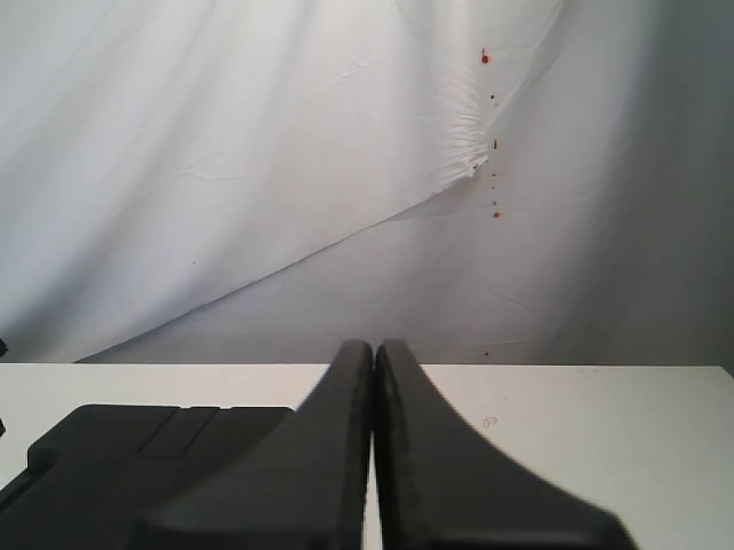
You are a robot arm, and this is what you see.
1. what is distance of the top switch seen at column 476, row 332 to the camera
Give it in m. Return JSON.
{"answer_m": null}
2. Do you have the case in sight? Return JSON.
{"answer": true}
